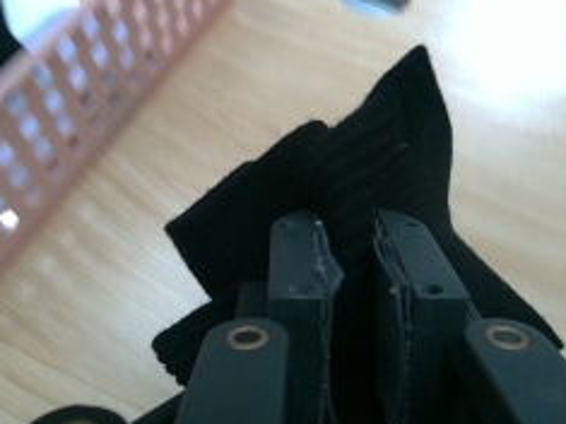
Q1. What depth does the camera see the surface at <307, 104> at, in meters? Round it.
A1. 0.29 meters.

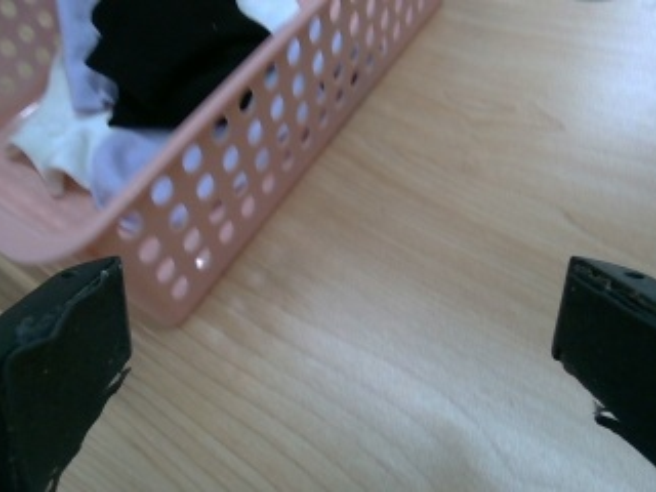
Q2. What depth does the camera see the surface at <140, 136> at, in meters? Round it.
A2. 0.24 meters.

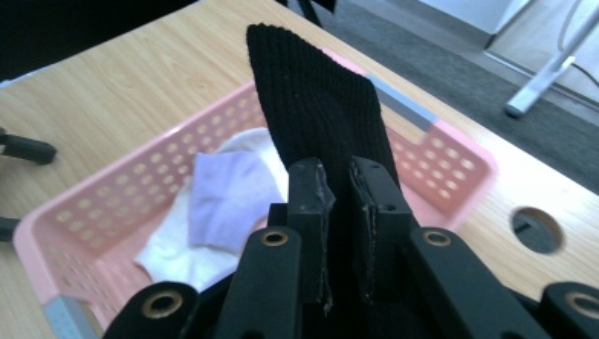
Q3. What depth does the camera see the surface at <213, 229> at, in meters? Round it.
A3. 0.29 meters.

